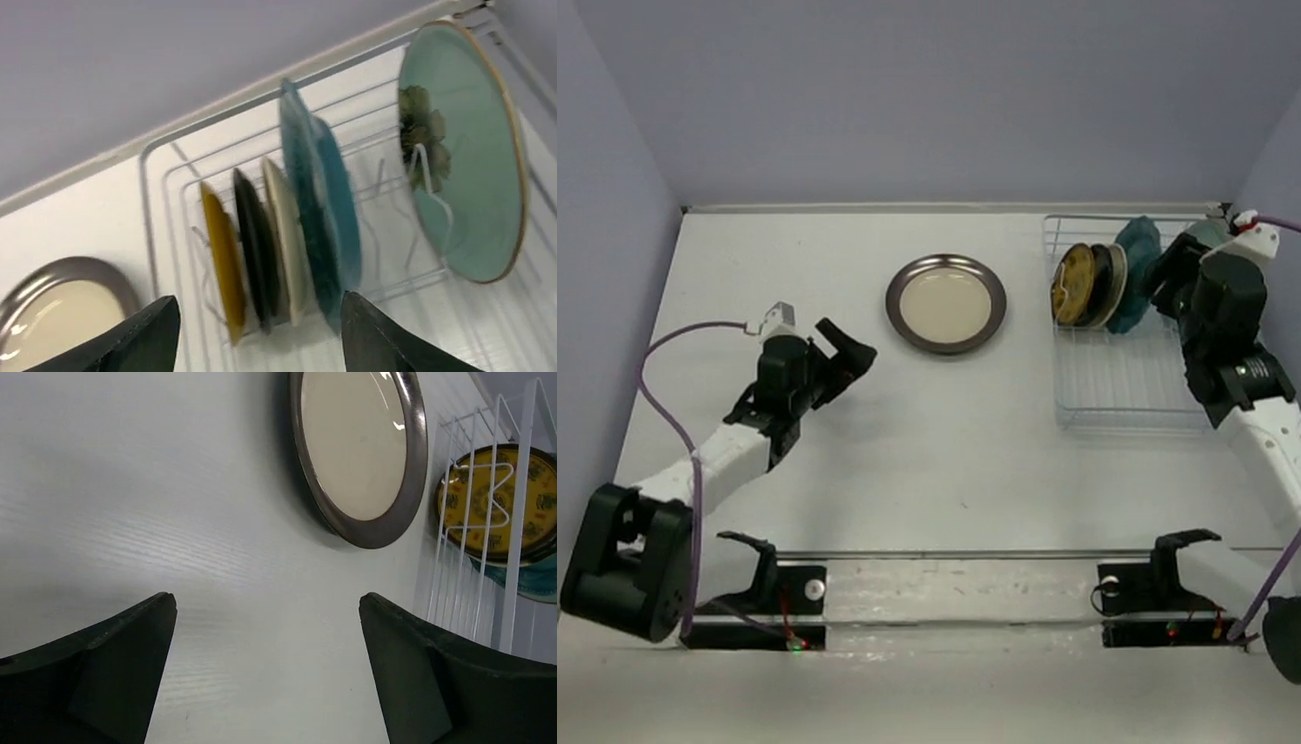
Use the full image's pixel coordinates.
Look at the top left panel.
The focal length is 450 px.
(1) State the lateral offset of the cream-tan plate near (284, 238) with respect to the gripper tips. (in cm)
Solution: right: 1.3 centimetres
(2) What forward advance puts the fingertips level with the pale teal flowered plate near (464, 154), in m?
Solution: approx. 0.190 metres
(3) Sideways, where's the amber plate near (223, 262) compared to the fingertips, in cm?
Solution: left: 3.3 centimetres
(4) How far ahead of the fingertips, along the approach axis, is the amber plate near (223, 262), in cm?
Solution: approx. 12.8 centimetres
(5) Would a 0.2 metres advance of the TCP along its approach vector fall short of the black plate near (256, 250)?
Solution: no
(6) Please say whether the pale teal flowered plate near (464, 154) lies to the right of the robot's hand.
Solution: yes
